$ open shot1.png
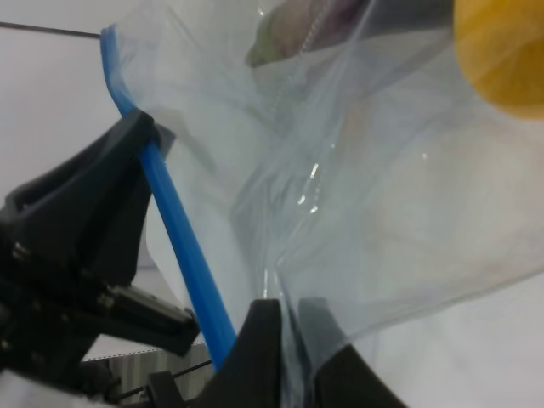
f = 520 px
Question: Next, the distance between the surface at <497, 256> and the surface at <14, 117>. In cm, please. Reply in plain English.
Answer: Just about 68.5 centimetres.

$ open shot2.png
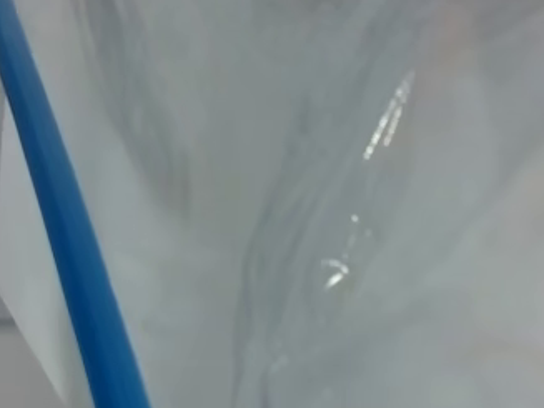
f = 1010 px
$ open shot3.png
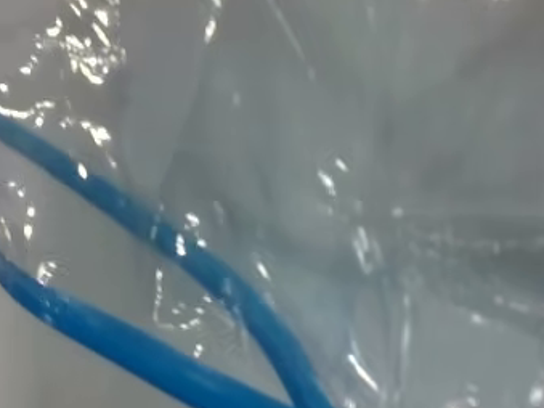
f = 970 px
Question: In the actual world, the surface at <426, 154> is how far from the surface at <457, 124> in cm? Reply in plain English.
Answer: It's about 1.1 centimetres.

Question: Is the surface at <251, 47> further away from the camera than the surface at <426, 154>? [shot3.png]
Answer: Yes

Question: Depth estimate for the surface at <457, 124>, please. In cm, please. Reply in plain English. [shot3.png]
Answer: Close to 19.3 centimetres.

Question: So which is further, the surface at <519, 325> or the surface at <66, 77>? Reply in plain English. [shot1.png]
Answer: I think the surface at <66, 77>.

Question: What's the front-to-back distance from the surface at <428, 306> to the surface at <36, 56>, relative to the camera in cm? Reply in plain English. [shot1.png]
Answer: The surface at <36, 56> is 43.8 centimetres farther back.

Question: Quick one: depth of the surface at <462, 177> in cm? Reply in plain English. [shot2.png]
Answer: It's 30.1 centimetres away.

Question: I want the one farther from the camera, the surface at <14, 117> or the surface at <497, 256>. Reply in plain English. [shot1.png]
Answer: Farther: the surface at <14, 117>

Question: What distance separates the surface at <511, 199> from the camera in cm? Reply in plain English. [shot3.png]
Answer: Somewhere near 18.0 centimetres.

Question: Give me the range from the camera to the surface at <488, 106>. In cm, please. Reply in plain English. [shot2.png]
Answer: Looks like 29.8 centimetres.

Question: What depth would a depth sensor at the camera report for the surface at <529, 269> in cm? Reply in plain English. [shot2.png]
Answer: The depth is 27.9 centimetres.

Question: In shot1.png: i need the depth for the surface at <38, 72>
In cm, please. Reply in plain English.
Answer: Approximately 71.5 centimetres.

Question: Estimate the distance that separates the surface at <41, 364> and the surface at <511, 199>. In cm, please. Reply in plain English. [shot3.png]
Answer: About 33.0 centimetres.

